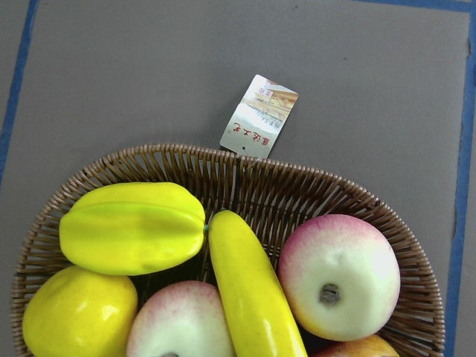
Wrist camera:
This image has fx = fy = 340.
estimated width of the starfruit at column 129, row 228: 6.7 cm.
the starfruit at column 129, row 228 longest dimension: 10.1 cm.
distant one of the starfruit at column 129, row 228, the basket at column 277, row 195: The basket.
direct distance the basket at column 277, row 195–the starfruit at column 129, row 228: 11.5 cm.
